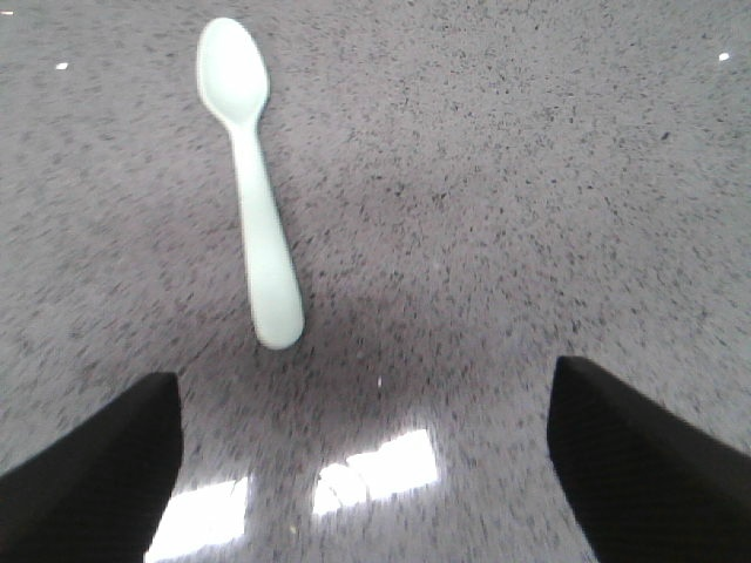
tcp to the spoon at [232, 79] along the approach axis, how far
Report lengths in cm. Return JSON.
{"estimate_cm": 19.5}
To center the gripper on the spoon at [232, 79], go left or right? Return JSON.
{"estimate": "left"}
